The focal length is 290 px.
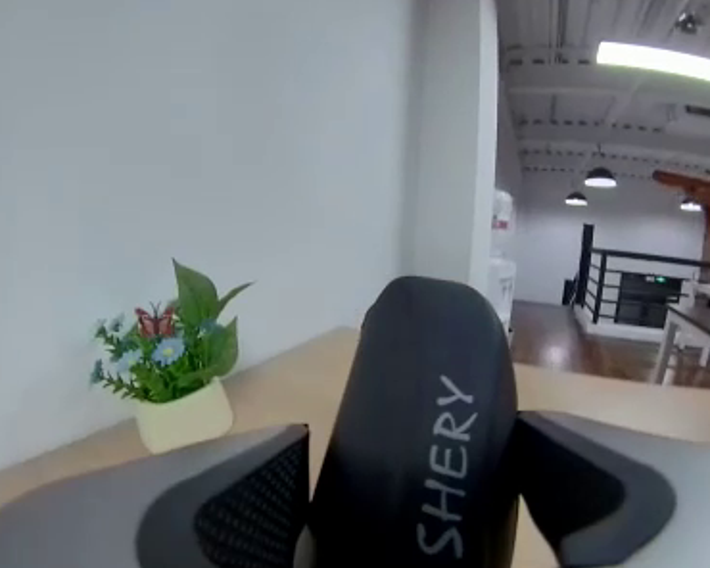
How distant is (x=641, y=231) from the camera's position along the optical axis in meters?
3.371

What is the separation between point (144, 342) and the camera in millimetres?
286

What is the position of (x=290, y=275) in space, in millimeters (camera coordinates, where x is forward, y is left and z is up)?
(651, 145, 19)

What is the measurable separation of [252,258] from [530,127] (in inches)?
179.60

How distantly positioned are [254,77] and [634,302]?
15.100 ft

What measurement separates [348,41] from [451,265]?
0.859m

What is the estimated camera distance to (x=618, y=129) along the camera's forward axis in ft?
9.172

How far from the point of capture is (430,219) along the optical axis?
112.8cm

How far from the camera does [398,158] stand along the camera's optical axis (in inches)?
38.33

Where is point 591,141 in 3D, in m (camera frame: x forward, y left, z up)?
(3.056, -3.325, 2.070)

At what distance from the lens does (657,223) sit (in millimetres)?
3210

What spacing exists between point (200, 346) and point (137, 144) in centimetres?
30.4

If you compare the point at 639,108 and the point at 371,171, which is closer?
the point at 371,171

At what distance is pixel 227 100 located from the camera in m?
0.450

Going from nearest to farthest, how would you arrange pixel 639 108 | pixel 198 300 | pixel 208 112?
pixel 198 300, pixel 208 112, pixel 639 108

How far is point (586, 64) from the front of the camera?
1879 mm

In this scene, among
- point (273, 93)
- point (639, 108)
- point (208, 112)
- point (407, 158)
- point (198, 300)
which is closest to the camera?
point (198, 300)

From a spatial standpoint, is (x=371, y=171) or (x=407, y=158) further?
(x=407, y=158)

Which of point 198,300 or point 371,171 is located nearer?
point 198,300

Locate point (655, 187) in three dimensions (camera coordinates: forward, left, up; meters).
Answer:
(3.102, -4.819, 1.598)

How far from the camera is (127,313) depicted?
0.376 meters

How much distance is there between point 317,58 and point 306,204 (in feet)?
1.182

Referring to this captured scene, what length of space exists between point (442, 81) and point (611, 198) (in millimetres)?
4612
